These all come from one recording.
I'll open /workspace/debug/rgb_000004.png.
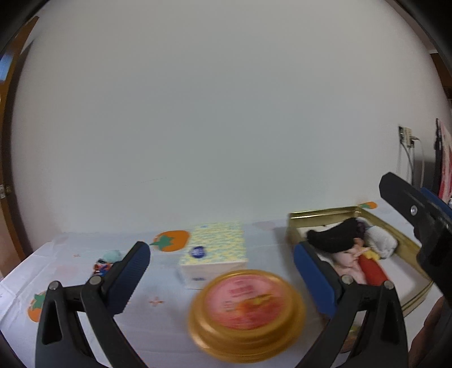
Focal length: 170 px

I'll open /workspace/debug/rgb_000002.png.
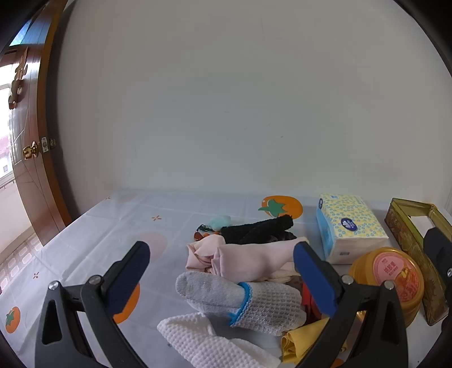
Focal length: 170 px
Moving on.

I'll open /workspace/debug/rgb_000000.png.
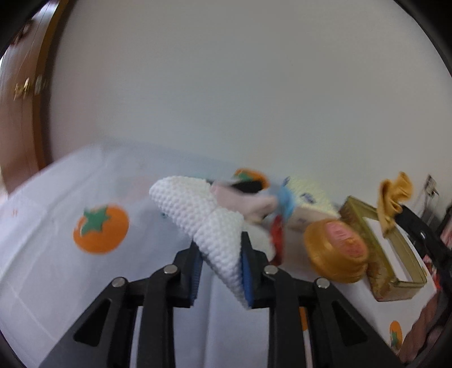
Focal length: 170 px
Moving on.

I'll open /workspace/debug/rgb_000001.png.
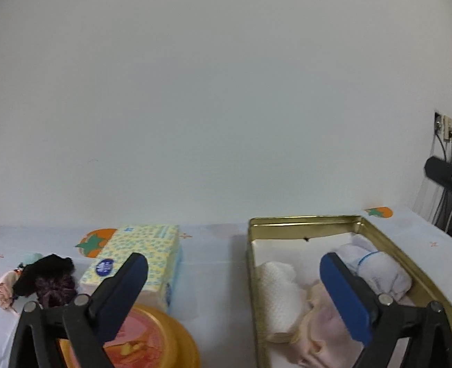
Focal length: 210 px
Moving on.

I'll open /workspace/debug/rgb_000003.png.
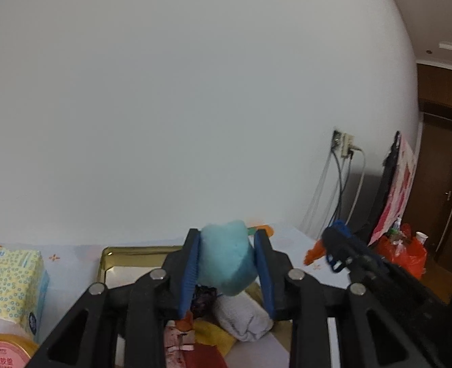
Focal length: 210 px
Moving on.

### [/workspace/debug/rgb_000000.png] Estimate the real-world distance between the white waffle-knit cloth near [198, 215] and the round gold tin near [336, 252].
178 millimetres

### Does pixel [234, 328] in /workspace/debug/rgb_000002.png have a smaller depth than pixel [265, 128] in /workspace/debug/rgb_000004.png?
yes

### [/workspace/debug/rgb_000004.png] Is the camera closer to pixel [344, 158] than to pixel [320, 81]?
no

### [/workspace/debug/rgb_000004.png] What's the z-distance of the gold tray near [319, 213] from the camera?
341 millimetres

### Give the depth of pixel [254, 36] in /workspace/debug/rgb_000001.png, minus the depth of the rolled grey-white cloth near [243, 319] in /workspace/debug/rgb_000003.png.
90 millimetres

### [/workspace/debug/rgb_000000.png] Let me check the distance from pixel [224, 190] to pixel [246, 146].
262 millimetres

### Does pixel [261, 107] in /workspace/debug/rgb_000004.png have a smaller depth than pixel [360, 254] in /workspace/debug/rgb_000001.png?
no

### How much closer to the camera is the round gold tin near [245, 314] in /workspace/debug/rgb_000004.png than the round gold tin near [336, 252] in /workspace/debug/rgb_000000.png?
47 millimetres

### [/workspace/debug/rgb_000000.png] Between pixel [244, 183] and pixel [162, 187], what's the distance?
184 millimetres

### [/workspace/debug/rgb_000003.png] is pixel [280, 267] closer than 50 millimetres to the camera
no

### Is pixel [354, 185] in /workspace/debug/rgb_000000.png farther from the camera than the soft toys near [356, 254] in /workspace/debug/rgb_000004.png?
yes

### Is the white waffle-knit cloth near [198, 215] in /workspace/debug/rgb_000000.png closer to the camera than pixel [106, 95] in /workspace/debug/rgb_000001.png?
yes

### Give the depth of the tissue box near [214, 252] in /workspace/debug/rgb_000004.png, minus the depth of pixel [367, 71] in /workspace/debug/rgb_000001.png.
-91 millimetres

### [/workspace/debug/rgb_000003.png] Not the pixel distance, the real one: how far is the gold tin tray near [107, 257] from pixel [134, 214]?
105 millimetres

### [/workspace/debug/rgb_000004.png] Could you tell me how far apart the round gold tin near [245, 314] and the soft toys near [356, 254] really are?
177 millimetres

